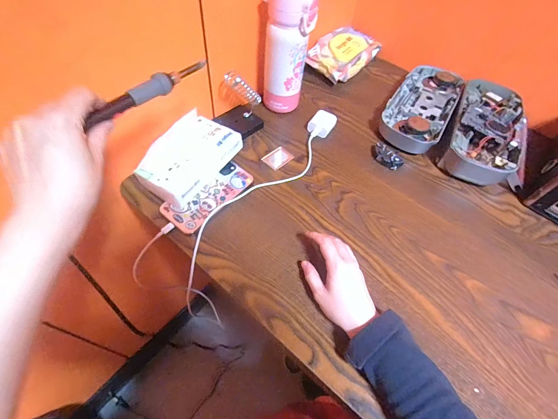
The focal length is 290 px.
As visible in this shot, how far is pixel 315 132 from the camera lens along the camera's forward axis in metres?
0.550

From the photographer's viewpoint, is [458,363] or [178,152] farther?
[178,152]

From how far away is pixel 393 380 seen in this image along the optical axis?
1.026 ft

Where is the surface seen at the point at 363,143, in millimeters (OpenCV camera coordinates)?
(165, -129, 568)

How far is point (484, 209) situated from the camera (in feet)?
1.637

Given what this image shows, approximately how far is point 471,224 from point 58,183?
1.812 ft

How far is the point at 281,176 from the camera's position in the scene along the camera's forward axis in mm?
499

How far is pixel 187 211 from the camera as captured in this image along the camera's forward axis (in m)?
0.434

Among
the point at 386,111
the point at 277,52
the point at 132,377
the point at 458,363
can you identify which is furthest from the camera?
the point at 132,377

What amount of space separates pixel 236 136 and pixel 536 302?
509 millimetres

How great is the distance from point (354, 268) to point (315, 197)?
149 millimetres

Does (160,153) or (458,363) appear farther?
(160,153)

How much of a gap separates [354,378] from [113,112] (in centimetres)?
38.6

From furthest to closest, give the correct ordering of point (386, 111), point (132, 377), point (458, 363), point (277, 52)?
point (132, 377) > point (386, 111) > point (277, 52) > point (458, 363)

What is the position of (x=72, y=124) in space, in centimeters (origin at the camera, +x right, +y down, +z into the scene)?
(-15.4, -6.3, 21.6)

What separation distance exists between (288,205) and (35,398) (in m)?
0.771

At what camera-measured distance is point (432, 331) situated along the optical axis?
1.242 ft

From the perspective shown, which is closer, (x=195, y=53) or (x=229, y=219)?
(x=229, y=219)

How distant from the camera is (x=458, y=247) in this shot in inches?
17.99

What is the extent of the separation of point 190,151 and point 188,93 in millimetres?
144

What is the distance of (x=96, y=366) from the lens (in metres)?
0.817

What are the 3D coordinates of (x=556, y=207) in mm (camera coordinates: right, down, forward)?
(461, -3, 482)

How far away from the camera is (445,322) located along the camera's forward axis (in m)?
0.387
